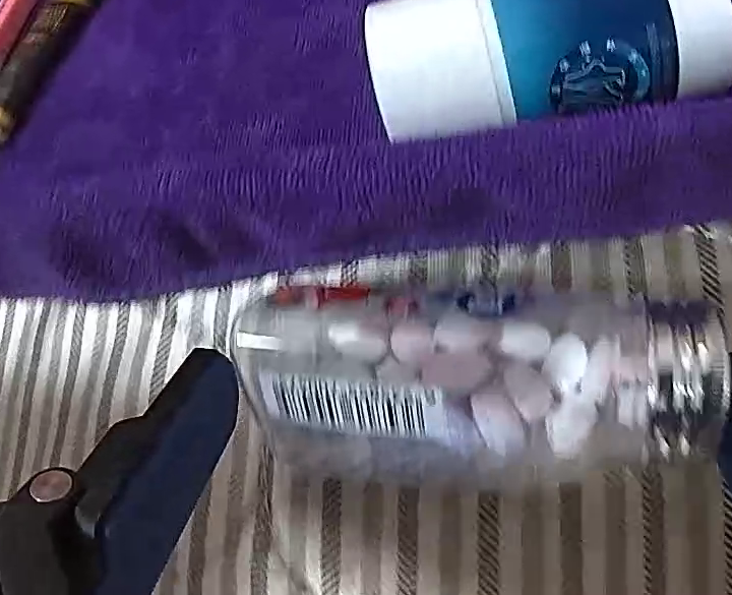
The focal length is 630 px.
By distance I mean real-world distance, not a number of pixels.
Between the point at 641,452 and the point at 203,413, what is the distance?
71mm

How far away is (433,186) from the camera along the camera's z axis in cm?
10.6

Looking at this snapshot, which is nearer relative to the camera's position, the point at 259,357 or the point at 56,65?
the point at 259,357

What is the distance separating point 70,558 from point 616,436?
79 millimetres

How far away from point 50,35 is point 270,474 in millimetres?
175

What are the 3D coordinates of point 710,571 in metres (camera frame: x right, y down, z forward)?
(0.062, 0.055, 0.099)

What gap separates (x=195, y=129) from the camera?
0.554ft

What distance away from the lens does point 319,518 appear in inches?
4.96

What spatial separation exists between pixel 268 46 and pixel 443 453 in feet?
0.425

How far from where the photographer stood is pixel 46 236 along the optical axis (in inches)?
5.26

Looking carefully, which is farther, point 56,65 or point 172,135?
point 56,65

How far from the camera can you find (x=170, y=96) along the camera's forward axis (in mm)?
177

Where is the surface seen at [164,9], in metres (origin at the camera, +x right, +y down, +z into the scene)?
(-0.074, -0.096, 0.195)

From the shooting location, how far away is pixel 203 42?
18.2 cm

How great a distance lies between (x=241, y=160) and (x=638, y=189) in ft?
0.242

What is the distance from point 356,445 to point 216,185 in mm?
54

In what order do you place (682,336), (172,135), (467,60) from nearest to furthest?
(682,336)
(467,60)
(172,135)

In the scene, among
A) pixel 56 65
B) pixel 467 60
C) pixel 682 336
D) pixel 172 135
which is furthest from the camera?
pixel 56 65

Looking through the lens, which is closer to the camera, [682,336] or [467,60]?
[682,336]

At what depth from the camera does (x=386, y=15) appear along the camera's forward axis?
0.117 m

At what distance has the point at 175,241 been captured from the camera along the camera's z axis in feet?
0.426

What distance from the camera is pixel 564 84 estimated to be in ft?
0.359

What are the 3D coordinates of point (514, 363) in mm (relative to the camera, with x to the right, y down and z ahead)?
(22, 10, 92)
